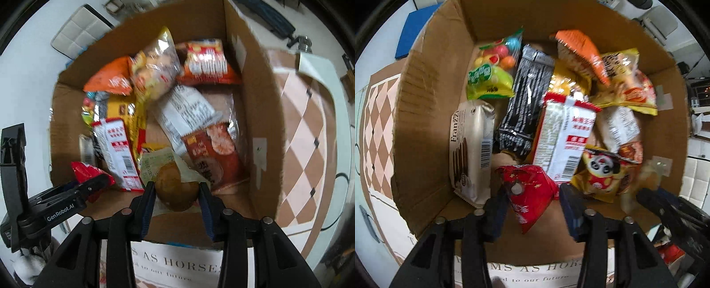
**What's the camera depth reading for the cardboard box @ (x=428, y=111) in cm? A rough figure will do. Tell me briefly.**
10 centimeters from the camera.

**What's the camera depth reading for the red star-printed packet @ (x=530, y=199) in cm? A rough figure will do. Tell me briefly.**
10 centimeters from the camera.

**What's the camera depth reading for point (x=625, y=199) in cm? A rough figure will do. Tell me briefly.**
17 centimeters from the camera.

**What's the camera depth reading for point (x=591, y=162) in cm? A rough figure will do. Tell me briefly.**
15 centimeters from the camera.

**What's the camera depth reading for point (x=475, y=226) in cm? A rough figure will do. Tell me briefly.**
6 centimeters from the camera.

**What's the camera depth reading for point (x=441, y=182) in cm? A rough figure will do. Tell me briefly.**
12 centimeters from the camera.

